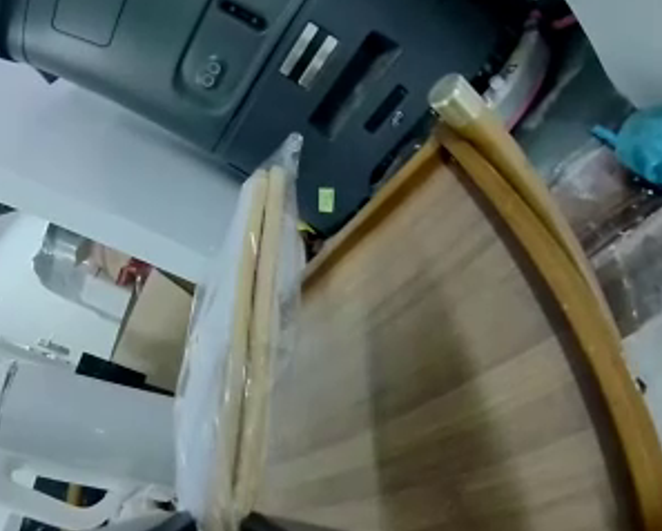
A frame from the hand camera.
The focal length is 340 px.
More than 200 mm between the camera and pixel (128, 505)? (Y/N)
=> Y
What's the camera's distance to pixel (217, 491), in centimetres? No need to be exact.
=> approximately 8 cm
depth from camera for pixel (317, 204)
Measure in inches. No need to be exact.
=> approximately 31 in
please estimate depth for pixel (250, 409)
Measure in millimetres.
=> approximately 101 mm
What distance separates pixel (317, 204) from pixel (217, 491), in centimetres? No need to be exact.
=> approximately 72 cm
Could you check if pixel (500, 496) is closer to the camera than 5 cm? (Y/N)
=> N
